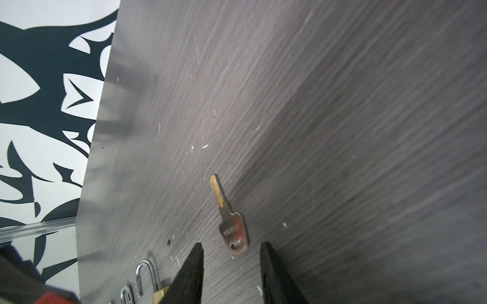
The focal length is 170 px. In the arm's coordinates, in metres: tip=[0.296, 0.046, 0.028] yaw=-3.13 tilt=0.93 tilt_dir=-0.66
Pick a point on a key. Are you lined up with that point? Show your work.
Key: pixel (233, 231)
Going straight down, the gripper lands at: (249, 241)
Error right in the image ≈ -0.013 m
Error up in the image ≈ 0.002 m
Image right, in the arm's axes = (cos(yaw), sin(yaw)) = (cos(-3.13), sin(-3.13)) = (-1.000, -0.012)
Image up, in the arm's axes = (-sin(yaw), cos(yaw)) = (0.012, -1.000)
Move = error right * image right + error up * image up = -0.013 * (-1.000, -0.012) + 0.002 * (0.012, -1.000) = (0.013, -0.002) m
Goal = tip + move = (0.296, 0.046) + (0.013, -0.002) = (0.309, 0.044) m
Distance to move = sqrt(0.013^2 + (-0.002)^2) = 0.013 m
Lined up (within 0.02 m)? 0.013 < 0.02, so yes
